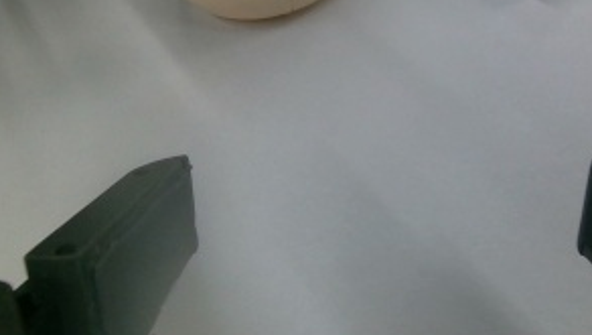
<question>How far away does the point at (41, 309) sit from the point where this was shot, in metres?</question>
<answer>0.066</answer>
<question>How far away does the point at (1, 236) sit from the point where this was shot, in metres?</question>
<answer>0.189</answer>
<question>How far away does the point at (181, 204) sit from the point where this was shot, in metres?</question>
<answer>0.092</answer>
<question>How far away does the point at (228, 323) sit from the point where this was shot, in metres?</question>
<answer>0.150</answer>
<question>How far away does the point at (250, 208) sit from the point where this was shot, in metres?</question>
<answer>0.171</answer>
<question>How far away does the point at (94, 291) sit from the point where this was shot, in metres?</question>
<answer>0.066</answer>
